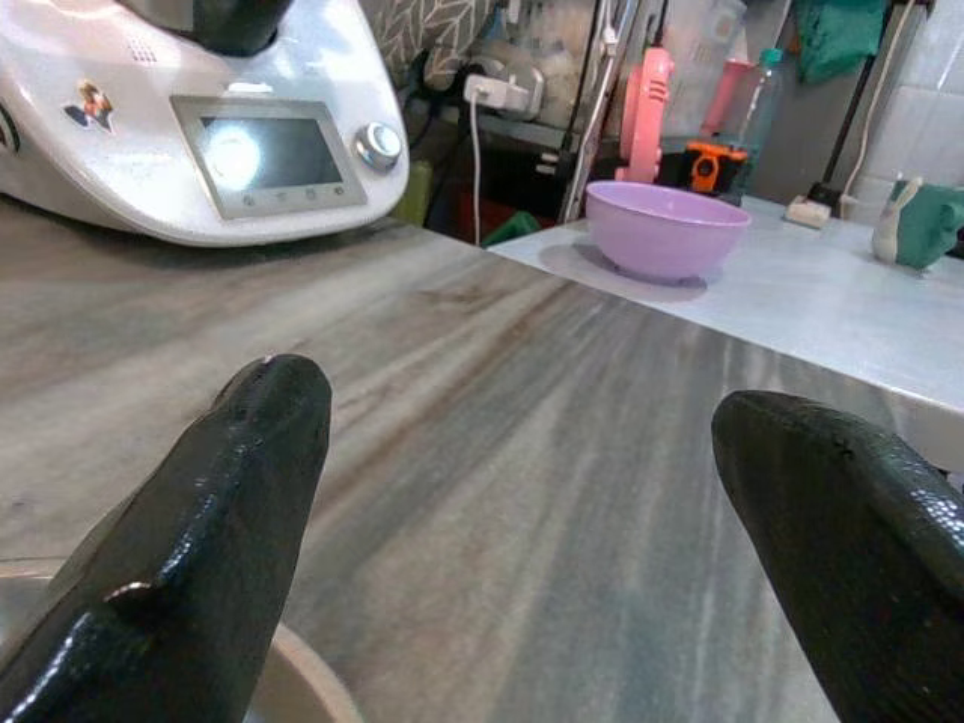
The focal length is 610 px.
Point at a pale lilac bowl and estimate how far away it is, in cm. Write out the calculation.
Position in the image: (660, 232)
Edge pixels: (590, 221), (735, 245)
Span in pixels = sqrt((735 - 590)**2 + (245 - 221)**2) = 147 px
Real span ~ 12.4 cm
Distance from the camera = focal length * real span / span in pixels = 610 * 12.4 / 147 = 51.5 cm
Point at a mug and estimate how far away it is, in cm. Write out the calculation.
Position in the image: (922, 219)
Edge pixels: (910, 266), (929, 185)
Span in pixels = sqrt((929 - 910)**2 + (266 - 185)**2) = 83 px
Real span ~ 9.6 cm
Distance from the camera = focal length * real span / span in pixels = 610 * 9.6 / 83 = 70.6 cm
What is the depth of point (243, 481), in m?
0.066
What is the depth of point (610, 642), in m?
0.182
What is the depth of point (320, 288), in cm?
39.3
